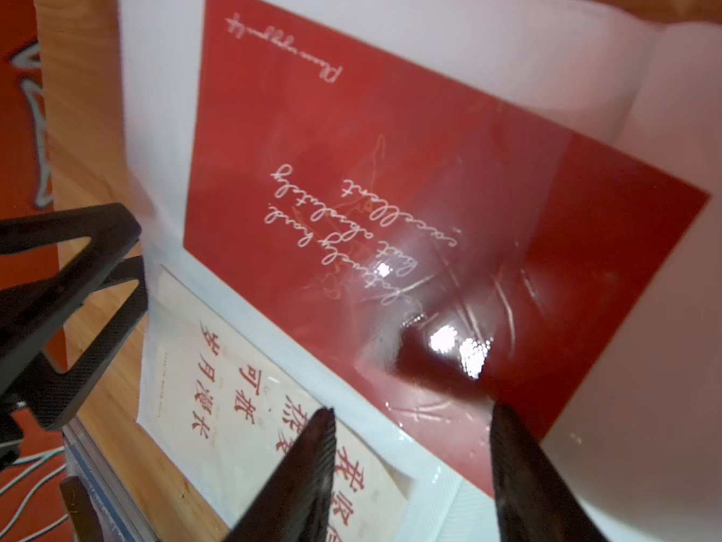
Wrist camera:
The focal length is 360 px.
Sideways, where's the red card compared to the fingertips? -> 0.9 cm to the right.
Up or down, in the image from the gripper's camera, to point the fingers at the red card? -> Up.
What's the remaining forward stroke to the red card? -> Roughly 2.5 cm.
